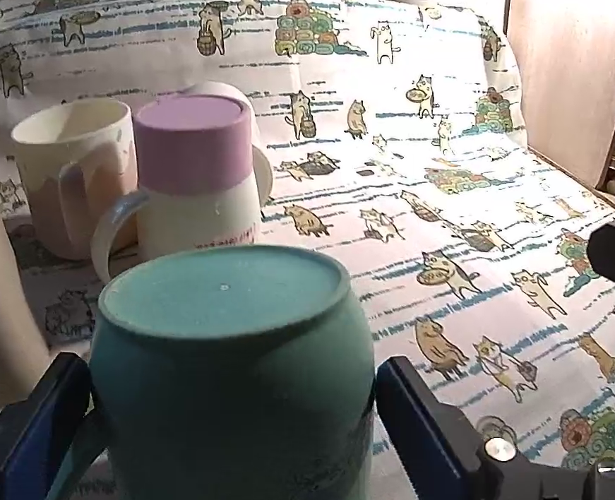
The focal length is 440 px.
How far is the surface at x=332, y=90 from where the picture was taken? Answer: 0.450 m.
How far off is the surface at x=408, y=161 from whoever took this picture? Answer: 0.460 m.
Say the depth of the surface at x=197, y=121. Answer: 0.203 m.
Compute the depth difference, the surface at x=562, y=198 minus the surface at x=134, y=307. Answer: 0.321 m.
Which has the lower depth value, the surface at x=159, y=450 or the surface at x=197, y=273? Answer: The surface at x=159, y=450.
